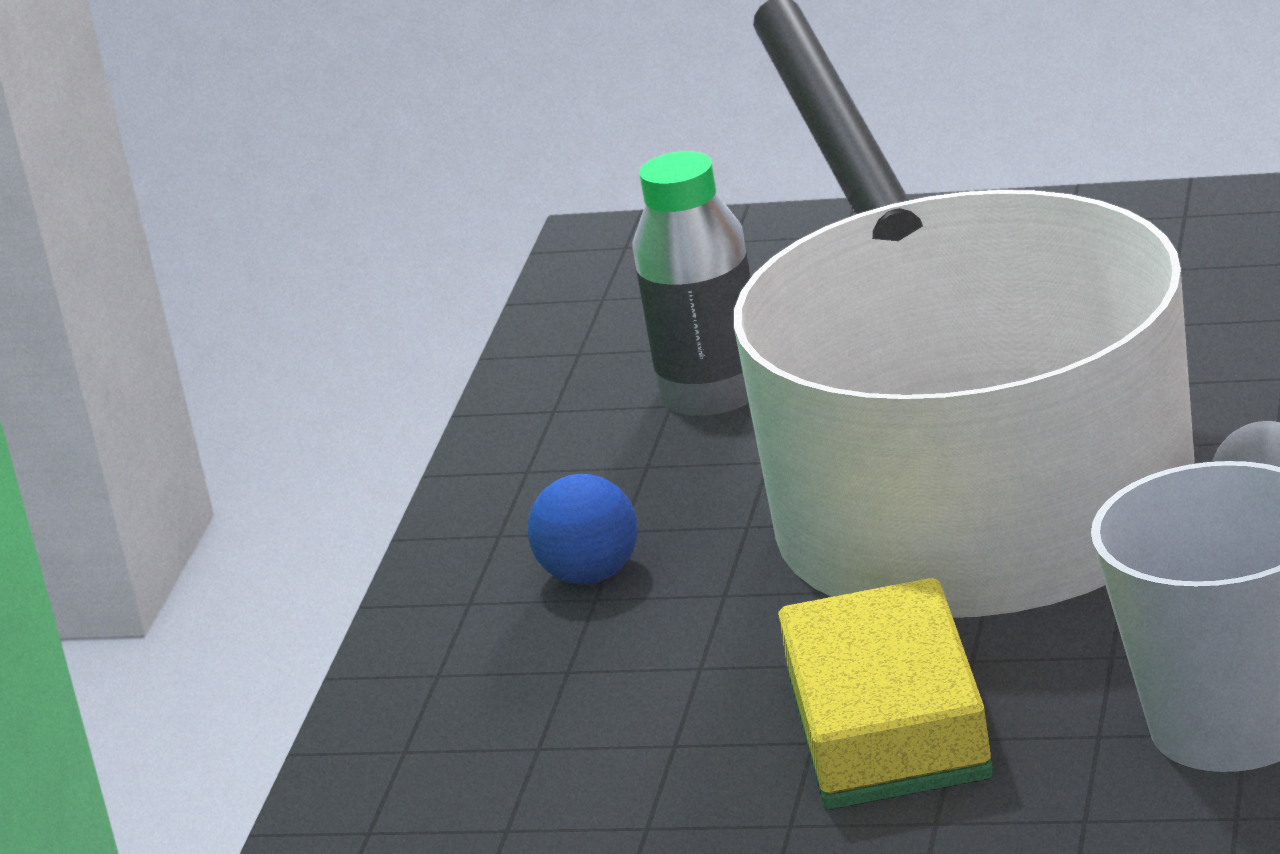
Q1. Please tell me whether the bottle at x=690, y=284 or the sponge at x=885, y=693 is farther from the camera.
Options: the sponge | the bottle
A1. the bottle

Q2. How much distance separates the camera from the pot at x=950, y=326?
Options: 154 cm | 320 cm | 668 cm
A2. 154 cm

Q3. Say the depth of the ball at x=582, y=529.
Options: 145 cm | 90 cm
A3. 145 cm

